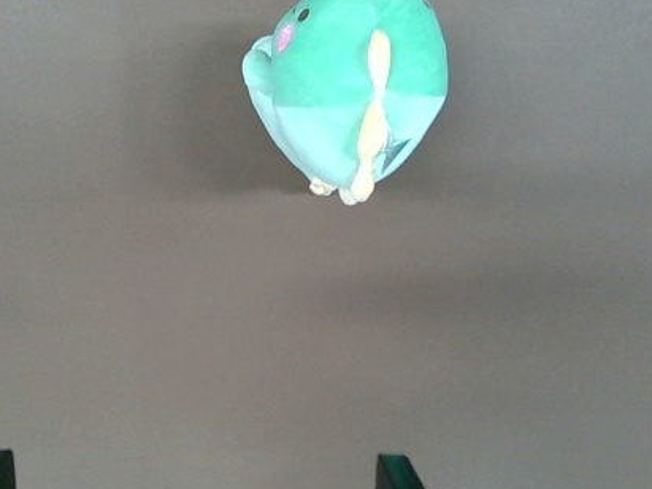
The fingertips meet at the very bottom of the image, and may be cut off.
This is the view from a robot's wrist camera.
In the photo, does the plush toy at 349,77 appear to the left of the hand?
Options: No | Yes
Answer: No
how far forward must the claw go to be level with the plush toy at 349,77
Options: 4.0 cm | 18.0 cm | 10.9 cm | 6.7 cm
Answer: 18.0 cm
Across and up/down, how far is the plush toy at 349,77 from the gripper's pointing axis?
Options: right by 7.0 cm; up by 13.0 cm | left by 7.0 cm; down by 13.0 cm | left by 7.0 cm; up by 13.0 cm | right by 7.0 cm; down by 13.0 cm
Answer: right by 7.0 cm; up by 13.0 cm
